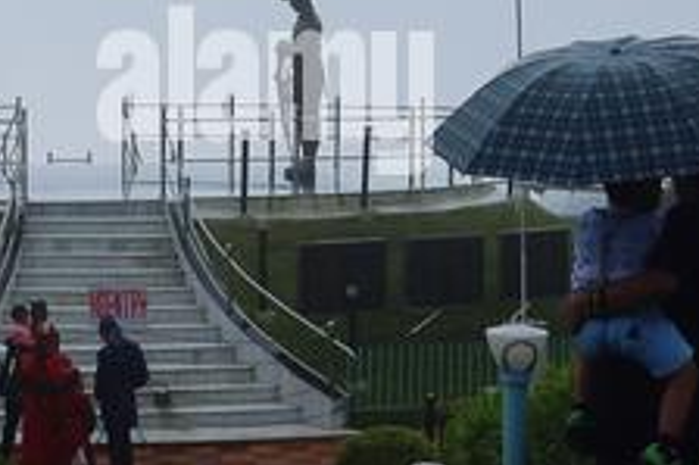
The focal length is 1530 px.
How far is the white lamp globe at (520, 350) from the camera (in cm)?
839.1
